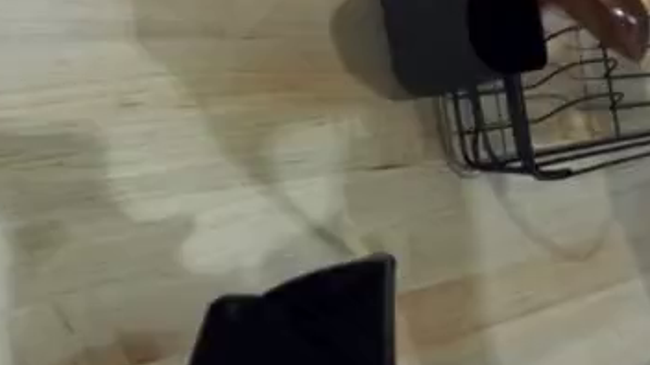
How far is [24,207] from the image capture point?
370 mm

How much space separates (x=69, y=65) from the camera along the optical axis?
386 millimetres

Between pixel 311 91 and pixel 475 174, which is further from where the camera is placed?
pixel 475 174

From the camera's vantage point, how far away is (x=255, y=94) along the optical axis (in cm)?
43.6

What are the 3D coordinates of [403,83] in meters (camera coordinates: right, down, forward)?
(0.053, -0.065, 0.446)

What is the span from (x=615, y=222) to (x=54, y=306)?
0.46 m

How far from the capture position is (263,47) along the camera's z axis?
442 millimetres

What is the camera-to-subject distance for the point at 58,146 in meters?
0.38

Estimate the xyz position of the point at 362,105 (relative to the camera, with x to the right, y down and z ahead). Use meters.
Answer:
(0.027, -0.053, 0.472)

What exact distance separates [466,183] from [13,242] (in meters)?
0.31

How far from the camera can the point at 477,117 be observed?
507 mm

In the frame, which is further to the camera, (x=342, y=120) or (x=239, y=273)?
(x=342, y=120)

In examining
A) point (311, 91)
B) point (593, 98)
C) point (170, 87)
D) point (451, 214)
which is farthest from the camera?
point (593, 98)

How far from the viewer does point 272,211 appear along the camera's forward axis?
1.425ft

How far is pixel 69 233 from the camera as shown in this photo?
37.8 centimetres

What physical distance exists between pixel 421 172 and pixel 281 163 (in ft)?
0.37

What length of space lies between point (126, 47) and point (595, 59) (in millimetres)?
405

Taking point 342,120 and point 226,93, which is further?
point 342,120

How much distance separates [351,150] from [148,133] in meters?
0.14

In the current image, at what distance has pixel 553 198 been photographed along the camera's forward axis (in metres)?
0.56

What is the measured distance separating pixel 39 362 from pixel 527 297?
0.35 m

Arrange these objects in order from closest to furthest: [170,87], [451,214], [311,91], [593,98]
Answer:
[170,87] → [311,91] → [451,214] → [593,98]

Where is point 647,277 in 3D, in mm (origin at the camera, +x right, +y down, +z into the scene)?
(306, 90, 606)
